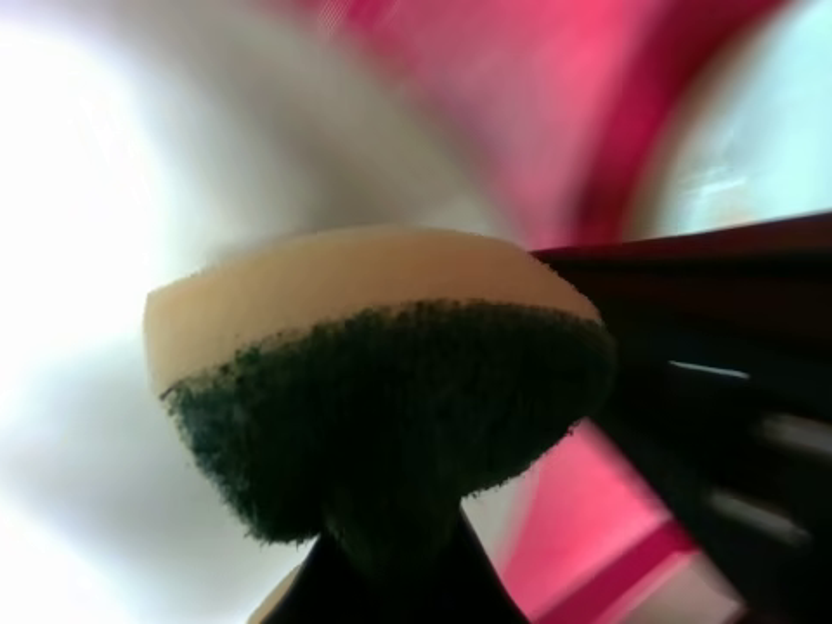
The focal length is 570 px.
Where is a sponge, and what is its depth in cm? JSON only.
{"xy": [383, 357], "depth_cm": 6.5}
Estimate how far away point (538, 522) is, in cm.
20.8
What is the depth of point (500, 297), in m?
0.070
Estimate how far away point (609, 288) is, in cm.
9.9
